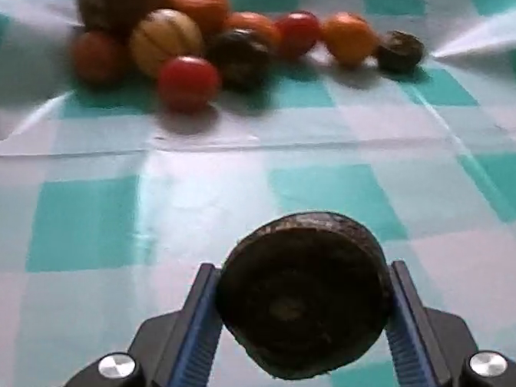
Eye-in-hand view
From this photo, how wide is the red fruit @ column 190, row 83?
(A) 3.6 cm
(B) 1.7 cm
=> (A)
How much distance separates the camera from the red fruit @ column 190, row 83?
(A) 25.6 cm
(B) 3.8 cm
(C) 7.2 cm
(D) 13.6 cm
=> (A)
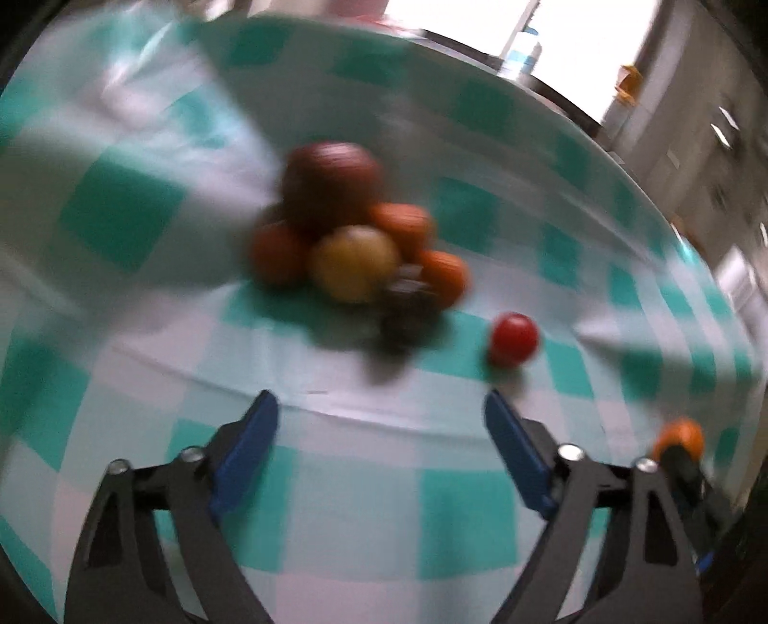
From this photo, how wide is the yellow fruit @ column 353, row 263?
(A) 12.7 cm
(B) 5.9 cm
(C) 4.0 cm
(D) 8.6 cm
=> (C)
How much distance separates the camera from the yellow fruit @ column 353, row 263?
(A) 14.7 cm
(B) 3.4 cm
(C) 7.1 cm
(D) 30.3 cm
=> (A)
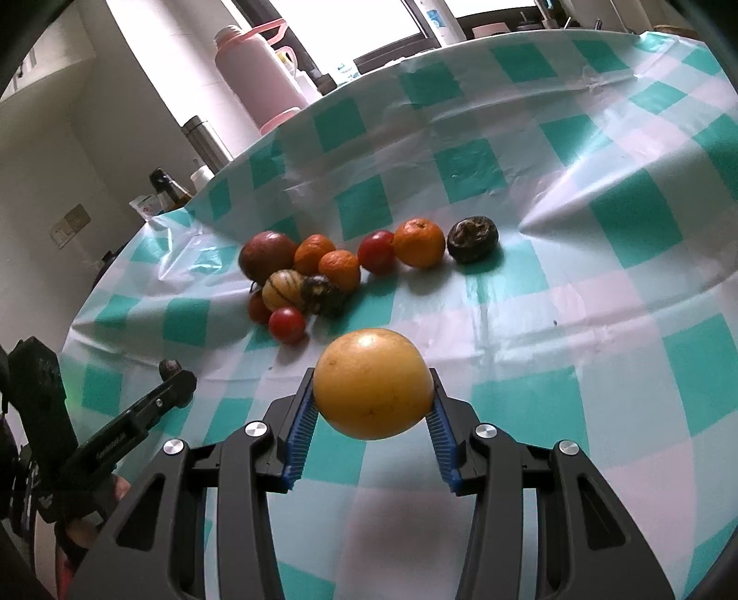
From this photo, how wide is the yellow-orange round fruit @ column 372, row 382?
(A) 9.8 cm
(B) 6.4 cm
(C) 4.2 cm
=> (C)
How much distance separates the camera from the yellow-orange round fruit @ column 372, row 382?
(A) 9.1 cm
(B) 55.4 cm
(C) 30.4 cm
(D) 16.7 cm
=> (A)
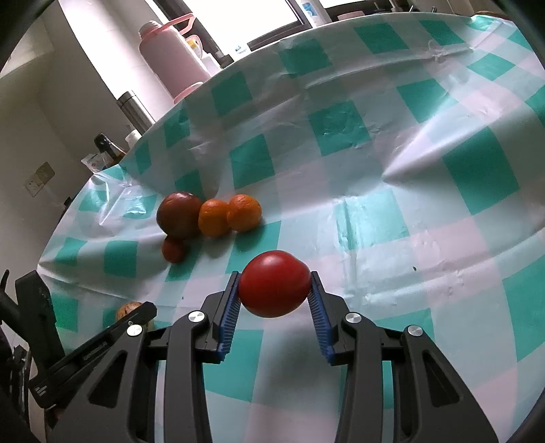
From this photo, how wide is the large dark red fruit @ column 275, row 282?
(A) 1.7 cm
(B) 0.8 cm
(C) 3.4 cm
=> (C)
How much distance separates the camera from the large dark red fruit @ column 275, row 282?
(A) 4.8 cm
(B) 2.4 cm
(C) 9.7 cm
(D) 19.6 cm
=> (C)
